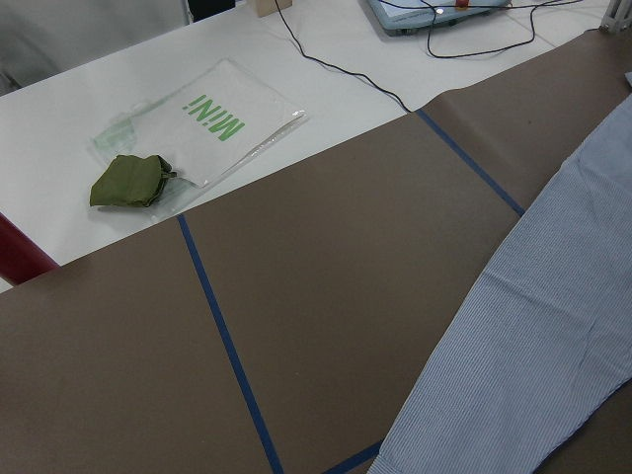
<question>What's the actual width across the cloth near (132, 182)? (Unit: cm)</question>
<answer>12.3 centimetres</answer>
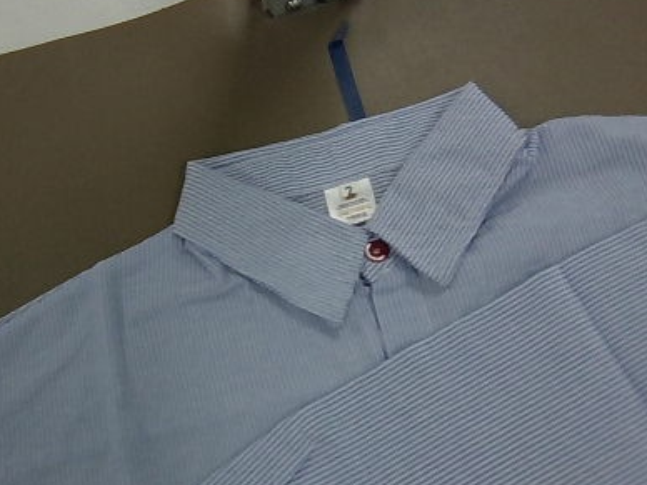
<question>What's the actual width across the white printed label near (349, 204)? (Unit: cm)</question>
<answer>2.5 centimetres</answer>
